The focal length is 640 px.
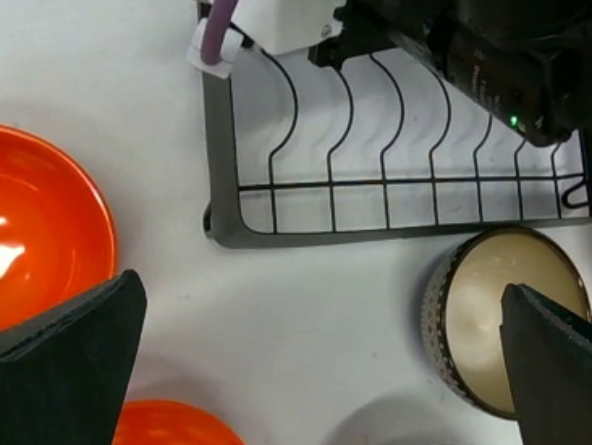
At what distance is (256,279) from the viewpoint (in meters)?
0.366

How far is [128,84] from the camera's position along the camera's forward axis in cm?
35.5

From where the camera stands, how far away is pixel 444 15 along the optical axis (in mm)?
255

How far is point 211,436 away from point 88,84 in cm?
19.4

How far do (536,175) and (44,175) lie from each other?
12.34 inches

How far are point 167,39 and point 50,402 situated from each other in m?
0.293

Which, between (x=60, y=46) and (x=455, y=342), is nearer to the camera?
(x=60, y=46)

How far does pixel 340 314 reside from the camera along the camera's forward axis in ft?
1.255

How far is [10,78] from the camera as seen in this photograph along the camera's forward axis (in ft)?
1.095

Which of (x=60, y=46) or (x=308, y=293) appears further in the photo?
(x=308, y=293)

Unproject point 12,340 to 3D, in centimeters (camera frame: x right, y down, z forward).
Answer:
(-4.5, 1.9, 10.5)

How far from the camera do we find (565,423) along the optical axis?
0.336 feet

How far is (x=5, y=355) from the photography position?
0.098m

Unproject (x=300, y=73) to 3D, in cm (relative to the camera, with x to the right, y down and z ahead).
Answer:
(0.3, -8.9, 38.1)

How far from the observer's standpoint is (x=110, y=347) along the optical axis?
13.3 centimetres

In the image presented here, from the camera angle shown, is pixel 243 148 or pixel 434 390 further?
pixel 434 390

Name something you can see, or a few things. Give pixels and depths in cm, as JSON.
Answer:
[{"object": "rack tray", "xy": [380, 151], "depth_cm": 39.2}]

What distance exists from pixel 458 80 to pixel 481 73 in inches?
0.62
